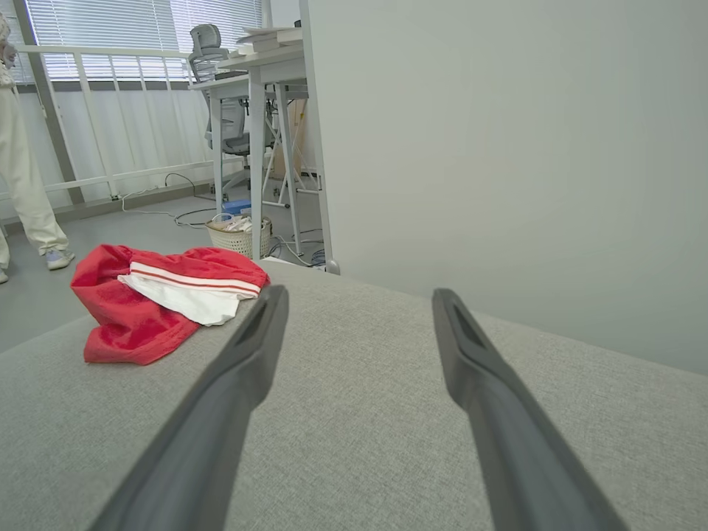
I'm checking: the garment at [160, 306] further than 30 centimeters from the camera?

Yes

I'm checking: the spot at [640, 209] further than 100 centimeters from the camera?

No

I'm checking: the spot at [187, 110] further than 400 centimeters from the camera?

No

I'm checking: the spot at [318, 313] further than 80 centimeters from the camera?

No

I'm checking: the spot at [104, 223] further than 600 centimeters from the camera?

No

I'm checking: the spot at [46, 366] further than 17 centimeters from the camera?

Yes

